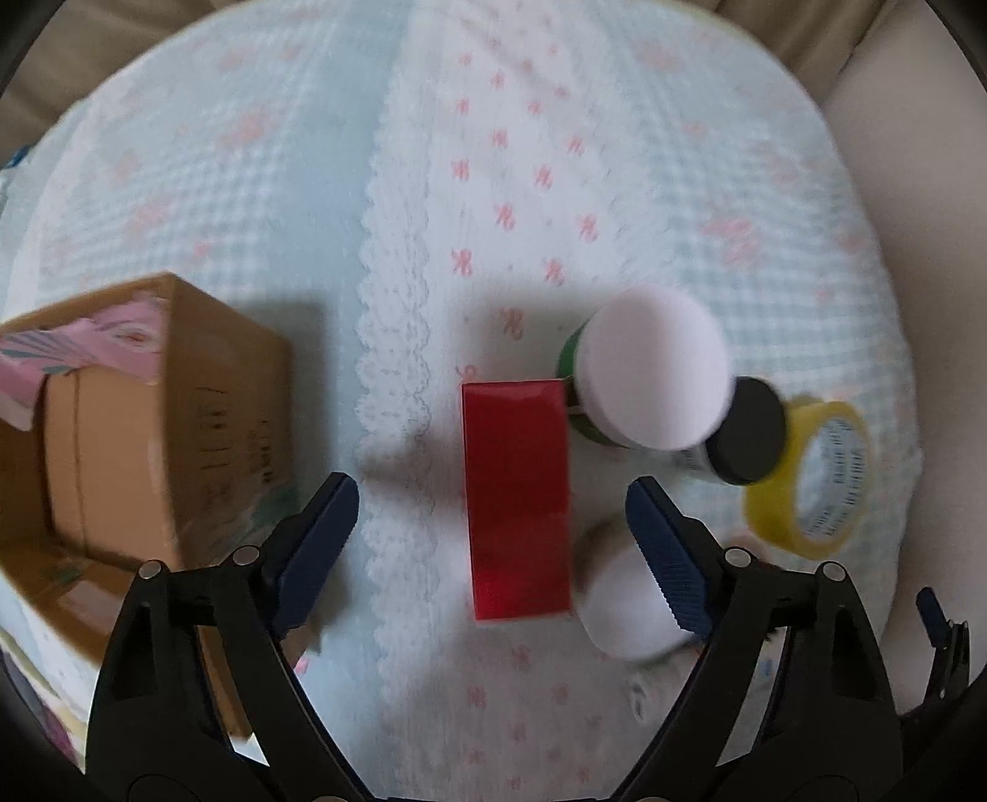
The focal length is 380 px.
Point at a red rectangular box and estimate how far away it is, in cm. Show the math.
Location: (517, 494)
Opposite edges: (467, 502), (569, 497)
Size in pixels = sqrt((569 - 467)**2 + (502 - 497)**2) = 102 px
Physical size ~ 3.0 cm
Distance = focal length * physical size / size in pixels = 380 * 3.0 / 102 = 11.2 cm
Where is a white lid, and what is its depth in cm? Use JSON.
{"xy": [654, 371], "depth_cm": 12.2}
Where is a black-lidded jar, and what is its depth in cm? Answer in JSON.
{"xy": [744, 432], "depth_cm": 13.1}
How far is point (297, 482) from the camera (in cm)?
15.6
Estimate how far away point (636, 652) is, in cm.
13.2
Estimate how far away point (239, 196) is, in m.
0.170
